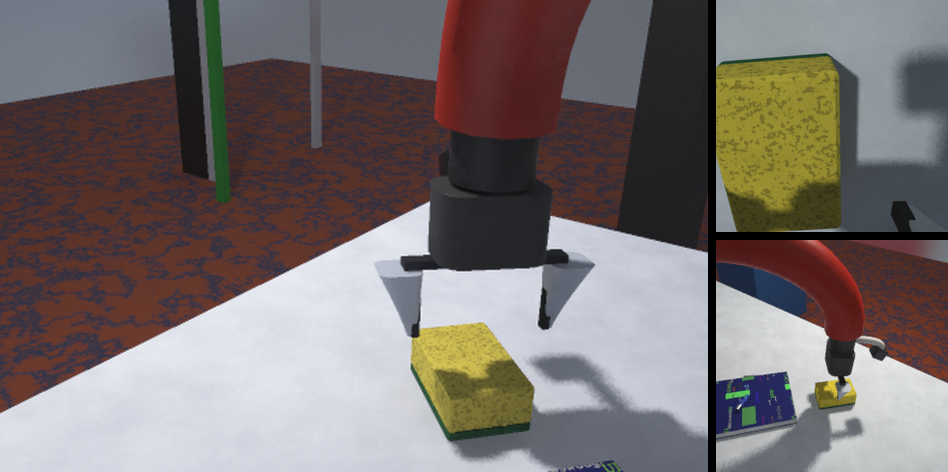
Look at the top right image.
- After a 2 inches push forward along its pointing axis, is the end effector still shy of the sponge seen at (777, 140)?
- no
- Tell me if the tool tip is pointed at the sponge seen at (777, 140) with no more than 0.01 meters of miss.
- no
